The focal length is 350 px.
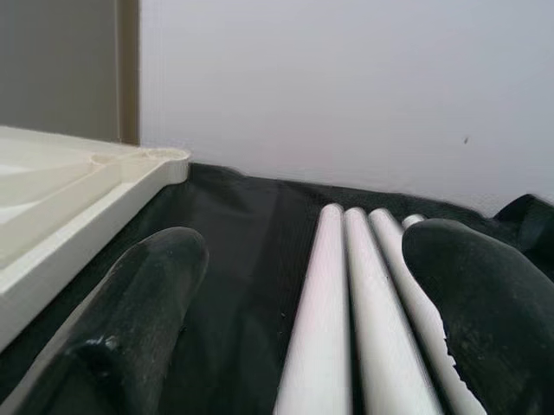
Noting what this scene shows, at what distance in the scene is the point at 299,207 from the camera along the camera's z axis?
17.93 inches

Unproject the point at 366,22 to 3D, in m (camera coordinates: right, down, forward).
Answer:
(0.118, -0.237, 0.460)

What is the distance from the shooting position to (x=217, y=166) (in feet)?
1.71

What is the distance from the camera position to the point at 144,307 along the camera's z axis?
2.57 inches

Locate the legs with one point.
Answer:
(325, 298)

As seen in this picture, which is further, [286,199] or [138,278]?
[286,199]

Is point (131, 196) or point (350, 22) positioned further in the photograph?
point (350, 22)

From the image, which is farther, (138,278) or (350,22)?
(350,22)

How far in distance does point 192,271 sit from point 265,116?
17.44 inches

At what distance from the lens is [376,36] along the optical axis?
46.4 centimetres

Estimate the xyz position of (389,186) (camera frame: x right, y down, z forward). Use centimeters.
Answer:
(16.7, -2.4, 51.7)

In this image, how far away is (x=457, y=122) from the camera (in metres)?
0.49

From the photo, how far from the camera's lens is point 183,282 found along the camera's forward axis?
0.08 m

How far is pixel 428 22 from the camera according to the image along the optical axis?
45.2 centimetres

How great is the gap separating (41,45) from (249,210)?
75.2 centimetres

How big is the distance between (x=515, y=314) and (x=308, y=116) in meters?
0.46

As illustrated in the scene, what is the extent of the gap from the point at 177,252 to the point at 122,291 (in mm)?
18

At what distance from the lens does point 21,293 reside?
0.20 meters
